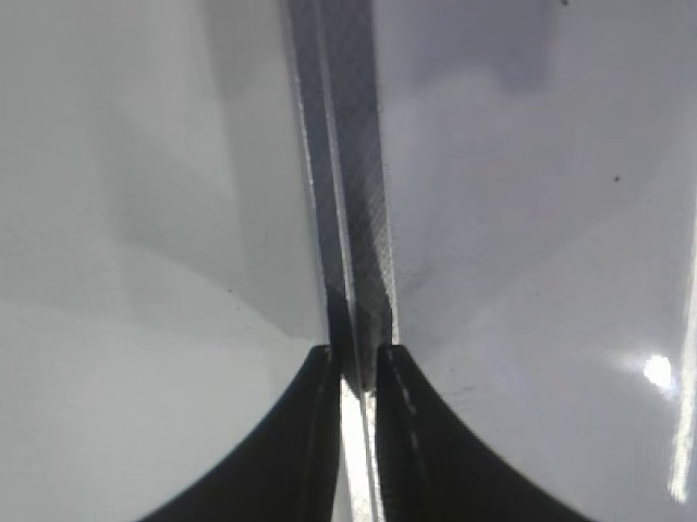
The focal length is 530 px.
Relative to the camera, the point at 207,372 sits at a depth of 0.136m.
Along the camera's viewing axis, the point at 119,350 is 0.131m out.
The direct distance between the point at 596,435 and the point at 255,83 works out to 0.124m.
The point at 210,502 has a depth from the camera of 0.063m.
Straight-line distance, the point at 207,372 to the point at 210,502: 0.076m.
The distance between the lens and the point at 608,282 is 0.128m.
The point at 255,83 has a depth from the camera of 0.112m.
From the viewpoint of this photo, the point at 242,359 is 0.137m away.
